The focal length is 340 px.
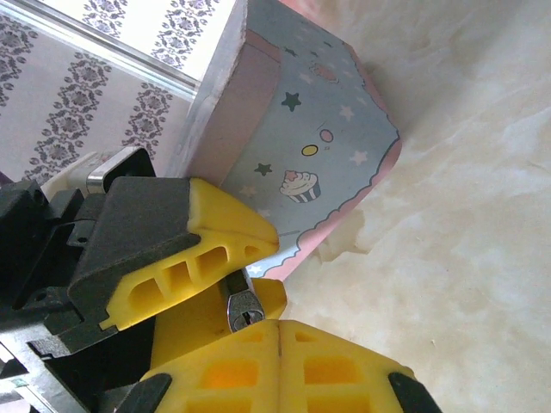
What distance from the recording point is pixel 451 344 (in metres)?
0.118

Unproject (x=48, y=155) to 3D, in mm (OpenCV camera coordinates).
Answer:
(-431, -97, 628)

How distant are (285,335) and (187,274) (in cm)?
4.4

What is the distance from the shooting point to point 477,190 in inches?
4.97

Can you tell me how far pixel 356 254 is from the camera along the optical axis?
17.0 cm

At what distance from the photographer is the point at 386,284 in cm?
14.9

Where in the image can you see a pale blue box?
(318, 129)

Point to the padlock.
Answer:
[244,308]

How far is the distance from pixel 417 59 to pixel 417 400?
0.168 metres

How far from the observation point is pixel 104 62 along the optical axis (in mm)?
706

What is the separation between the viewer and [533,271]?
0.103 meters

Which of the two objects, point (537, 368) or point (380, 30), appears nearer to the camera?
point (537, 368)

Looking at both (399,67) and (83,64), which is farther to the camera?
(83,64)

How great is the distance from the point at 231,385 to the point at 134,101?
0.768 metres

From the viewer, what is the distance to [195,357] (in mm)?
70

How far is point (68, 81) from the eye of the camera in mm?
665

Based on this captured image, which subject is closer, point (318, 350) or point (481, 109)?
point (318, 350)

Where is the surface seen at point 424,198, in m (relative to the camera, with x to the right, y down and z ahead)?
(0.064, -0.004, 0.145)
